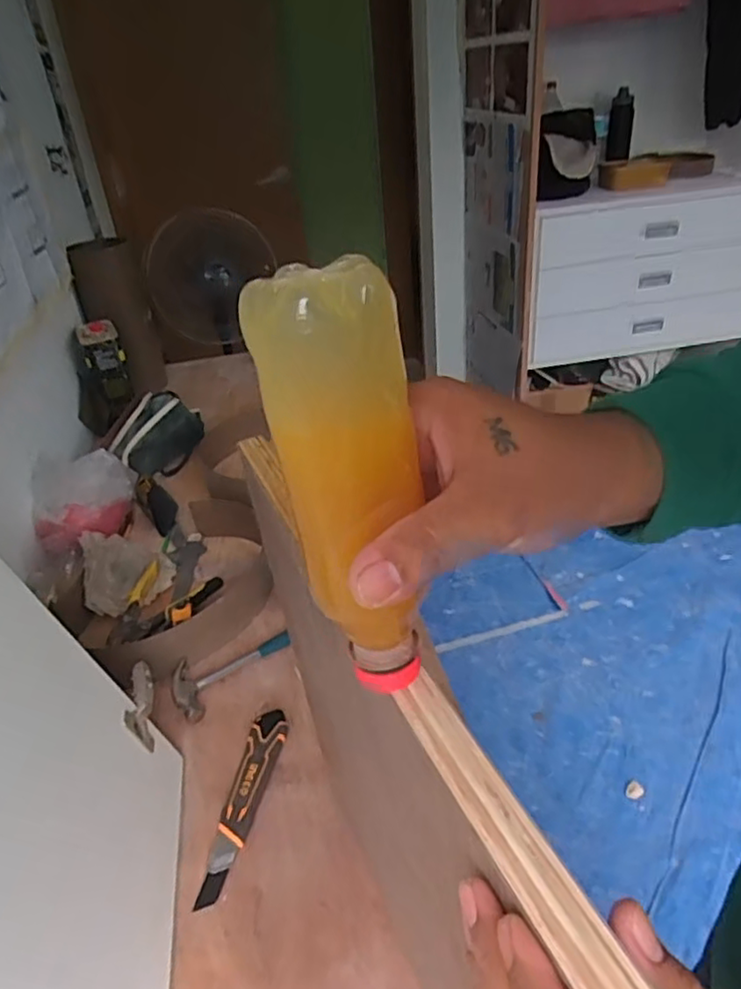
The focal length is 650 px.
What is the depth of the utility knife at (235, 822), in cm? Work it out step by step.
Edge pixels: (277, 708), (208, 907)
Physical size across the line of sight ~ 24.5 cm
Size in pixels = sqrt((277 - 208)**2 + (907 - 708)**2) = 211 px
Distance from the camera = focal length * physical size / size in pixels = 650 * 24.5 / 211 = 75.5 cm
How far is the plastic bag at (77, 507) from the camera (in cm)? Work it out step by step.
Edge pixels: (61, 462), (61, 553)
Physical size across the line of sight ~ 17.0 cm
Size in pixels = 553 - 462 = 91 px
Distance from the camera = focal length * physical size / size in pixels = 650 * 17.0 / 91 = 121.4 cm
